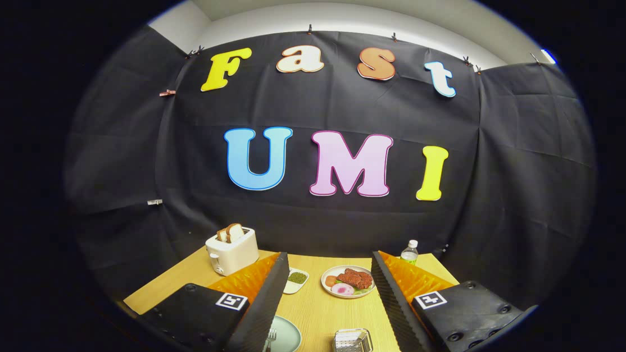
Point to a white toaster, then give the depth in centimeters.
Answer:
(231, 250), 55.6 centimeters

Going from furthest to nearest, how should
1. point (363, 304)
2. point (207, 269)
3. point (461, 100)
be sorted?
1. point (461, 100)
2. point (207, 269)
3. point (363, 304)

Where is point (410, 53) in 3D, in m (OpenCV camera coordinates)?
(0.517, -0.815, 0.698)

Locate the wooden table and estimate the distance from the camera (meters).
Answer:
[317, 310], 0.414 meters

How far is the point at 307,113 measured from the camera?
2.531 feet

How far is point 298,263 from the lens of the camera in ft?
2.38

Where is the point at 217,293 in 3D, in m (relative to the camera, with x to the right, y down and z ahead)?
(-0.051, 0.066, 0.064)

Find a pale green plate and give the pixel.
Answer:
(287,336)

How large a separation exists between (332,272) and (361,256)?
0.27 meters

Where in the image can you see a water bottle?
(409, 251)

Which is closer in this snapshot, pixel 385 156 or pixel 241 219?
pixel 385 156

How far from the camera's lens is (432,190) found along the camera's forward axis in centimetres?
78.6

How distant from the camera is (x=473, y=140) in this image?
73.6 centimetres

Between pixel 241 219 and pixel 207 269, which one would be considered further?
pixel 241 219

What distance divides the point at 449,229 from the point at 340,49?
4.230ft

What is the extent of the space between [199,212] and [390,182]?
102.5cm

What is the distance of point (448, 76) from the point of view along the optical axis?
69.6 cm

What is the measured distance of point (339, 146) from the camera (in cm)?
78.1

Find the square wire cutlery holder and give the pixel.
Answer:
[352, 344]

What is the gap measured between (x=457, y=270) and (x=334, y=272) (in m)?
0.83

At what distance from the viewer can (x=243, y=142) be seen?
0.80m

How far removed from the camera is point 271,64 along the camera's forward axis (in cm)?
74.6
